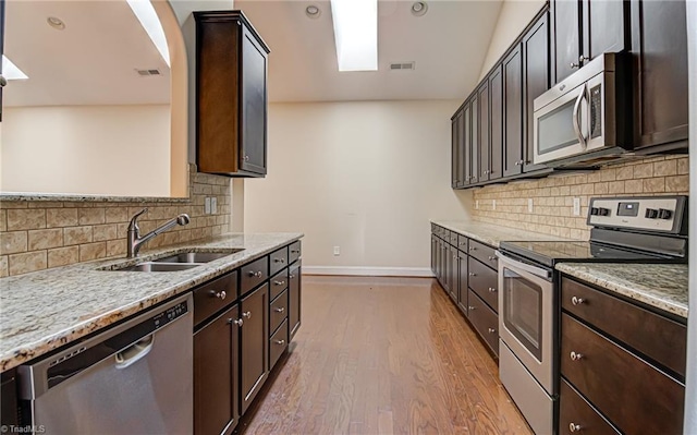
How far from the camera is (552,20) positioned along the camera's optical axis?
7.43 feet

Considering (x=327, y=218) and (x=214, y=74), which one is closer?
(x=214, y=74)

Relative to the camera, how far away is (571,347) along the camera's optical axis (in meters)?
1.55

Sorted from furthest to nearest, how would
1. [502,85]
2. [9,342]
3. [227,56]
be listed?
[502,85]
[227,56]
[9,342]

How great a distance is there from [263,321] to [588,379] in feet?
5.19

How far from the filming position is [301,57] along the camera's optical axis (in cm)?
477

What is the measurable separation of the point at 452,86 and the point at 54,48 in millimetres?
4538

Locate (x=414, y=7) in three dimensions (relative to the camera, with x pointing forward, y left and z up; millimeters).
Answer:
(4156, -742, 2365)

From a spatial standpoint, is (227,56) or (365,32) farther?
(365,32)

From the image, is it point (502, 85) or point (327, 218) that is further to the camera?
point (327, 218)

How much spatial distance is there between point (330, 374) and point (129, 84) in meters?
2.94

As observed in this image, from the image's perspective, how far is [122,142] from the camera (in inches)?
130

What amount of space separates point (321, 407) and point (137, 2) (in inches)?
133

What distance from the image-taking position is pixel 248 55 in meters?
2.69

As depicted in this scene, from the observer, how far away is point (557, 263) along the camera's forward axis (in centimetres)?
164

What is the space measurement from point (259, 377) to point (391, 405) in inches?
30.3

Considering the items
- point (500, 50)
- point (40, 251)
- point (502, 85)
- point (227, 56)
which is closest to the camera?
point (40, 251)

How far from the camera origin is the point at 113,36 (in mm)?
3145

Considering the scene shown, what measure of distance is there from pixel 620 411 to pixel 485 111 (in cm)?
312

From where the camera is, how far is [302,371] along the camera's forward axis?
2547 mm

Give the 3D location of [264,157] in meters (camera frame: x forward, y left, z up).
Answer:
(3.12, 0.71, 0.51)

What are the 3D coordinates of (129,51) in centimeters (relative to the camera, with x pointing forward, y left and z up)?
(316, 188, 142)

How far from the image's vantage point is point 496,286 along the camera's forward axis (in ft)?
8.31
